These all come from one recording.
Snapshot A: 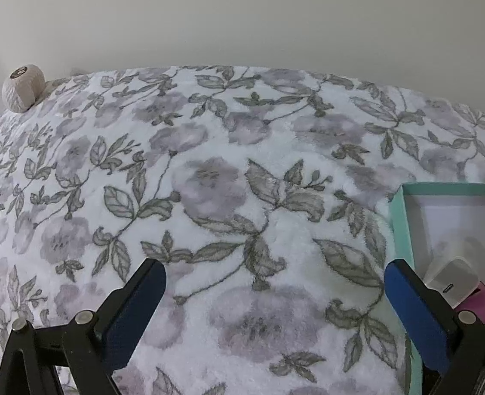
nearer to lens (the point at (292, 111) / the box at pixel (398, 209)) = box at pixel (398, 209)
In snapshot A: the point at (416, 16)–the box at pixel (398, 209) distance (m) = 0.269
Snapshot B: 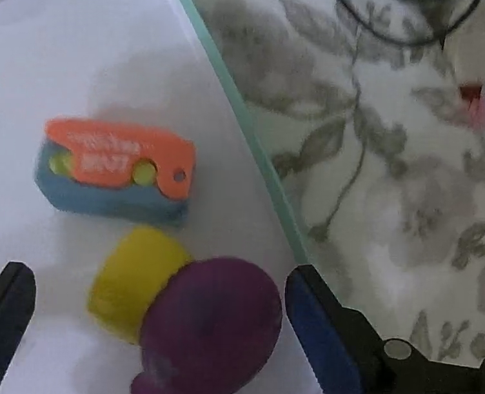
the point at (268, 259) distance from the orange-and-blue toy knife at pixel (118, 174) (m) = 0.078
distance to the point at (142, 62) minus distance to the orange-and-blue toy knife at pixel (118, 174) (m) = 0.038
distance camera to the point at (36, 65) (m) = 0.189
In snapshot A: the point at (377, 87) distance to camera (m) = 0.285
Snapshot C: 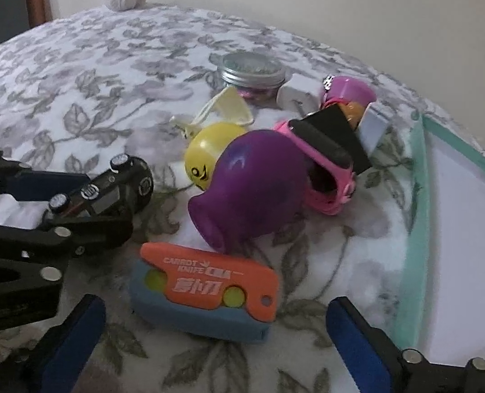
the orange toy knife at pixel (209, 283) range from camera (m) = 0.123
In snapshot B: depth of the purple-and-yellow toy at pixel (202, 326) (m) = 0.115
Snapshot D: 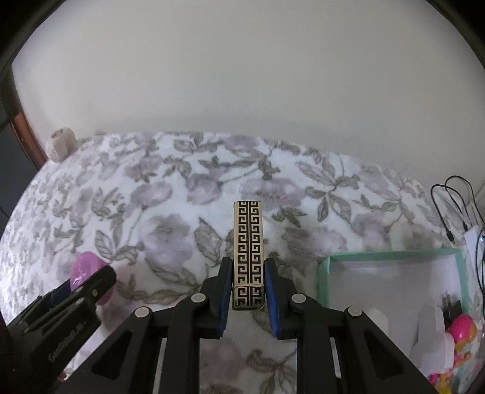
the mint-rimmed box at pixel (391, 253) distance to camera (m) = 0.136
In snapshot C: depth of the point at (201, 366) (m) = 0.114
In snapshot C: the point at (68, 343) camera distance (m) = 0.068
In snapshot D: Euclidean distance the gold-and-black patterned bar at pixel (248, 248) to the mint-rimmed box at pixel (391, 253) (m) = 0.139
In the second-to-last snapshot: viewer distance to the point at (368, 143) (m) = 0.200
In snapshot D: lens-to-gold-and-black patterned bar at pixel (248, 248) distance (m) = 0.125
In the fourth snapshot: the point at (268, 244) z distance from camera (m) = 0.179
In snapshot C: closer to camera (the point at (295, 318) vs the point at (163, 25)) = point at (295, 318)
